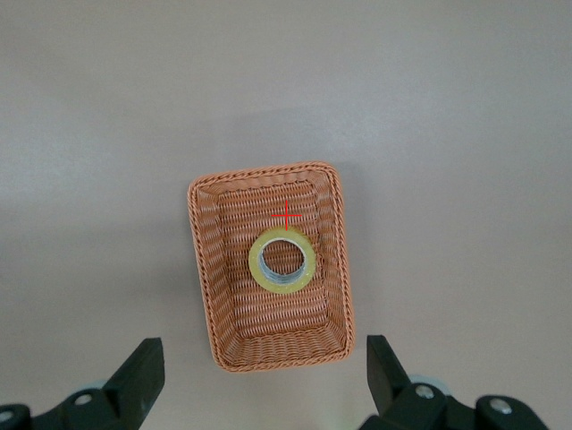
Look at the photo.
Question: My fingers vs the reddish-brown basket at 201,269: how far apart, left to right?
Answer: Close to 12.8 centimeters left.

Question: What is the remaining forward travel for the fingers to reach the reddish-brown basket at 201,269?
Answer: Around 40.1 centimeters forward.

